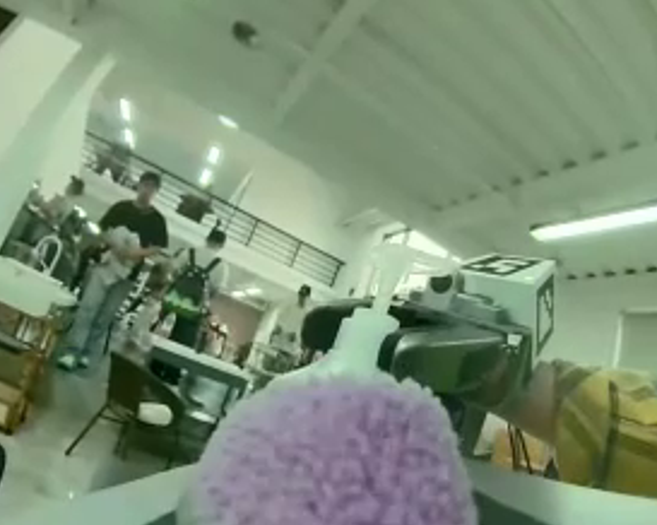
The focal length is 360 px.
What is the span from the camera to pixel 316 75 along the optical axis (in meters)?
2.606

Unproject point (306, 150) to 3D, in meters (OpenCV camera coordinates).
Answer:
(-0.198, -1.036, 3.281)

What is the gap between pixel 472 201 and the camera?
3410mm

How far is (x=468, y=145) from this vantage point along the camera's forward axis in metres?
2.769

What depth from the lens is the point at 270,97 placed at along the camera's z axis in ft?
9.943

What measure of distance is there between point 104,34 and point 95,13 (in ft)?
0.834

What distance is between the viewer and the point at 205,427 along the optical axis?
8.260ft

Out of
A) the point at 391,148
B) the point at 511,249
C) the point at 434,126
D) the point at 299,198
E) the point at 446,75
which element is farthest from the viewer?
the point at 299,198

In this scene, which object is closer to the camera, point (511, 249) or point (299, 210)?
point (511, 249)

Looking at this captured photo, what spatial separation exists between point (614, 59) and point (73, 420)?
405.2 centimetres

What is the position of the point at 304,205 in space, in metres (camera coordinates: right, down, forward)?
(-0.373, -0.884, 5.625)

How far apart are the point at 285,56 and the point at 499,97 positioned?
1567 millimetres

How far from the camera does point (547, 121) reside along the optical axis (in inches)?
86.85

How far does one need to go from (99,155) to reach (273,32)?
5.132m

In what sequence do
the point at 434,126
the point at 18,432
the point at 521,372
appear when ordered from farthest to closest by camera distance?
1. the point at 434,126
2. the point at 18,432
3. the point at 521,372

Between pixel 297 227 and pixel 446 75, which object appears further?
pixel 297 227

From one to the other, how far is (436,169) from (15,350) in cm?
323.3

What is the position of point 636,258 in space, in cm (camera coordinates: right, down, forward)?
(324.1, -4.4, 318.4)

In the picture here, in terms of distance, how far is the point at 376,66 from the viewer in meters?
2.336

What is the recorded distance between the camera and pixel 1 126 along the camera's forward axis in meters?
2.541

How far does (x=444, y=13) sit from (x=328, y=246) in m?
4.134

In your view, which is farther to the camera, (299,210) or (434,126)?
(299,210)

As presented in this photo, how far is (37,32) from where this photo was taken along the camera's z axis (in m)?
2.480
